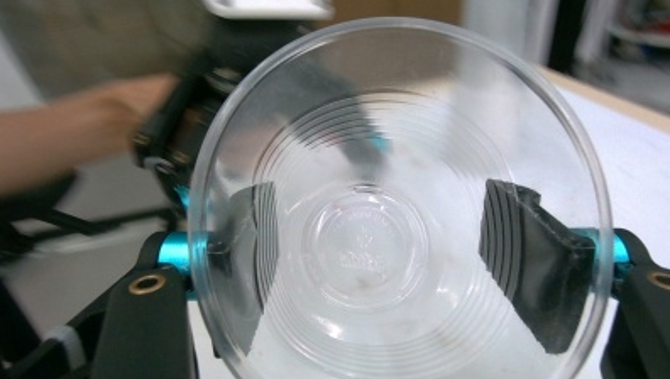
The distance from the camera to point (119, 32) is 2.16 metres.
Straight-line distance, point (181, 127) to point (105, 61): 2.46 metres.
By my estimate, point (181, 127) is 0.20 metres from the camera.
The distance from the camera to point (598, 56) is 2.16 metres.
The z-distance from the camera to point (647, 39) is 2.08 metres.
The depth of point (105, 61) exceeds that of point (65, 229) by 0.62 metres.
The picture puts point (664, 16) at a depth of 2.07 metres.
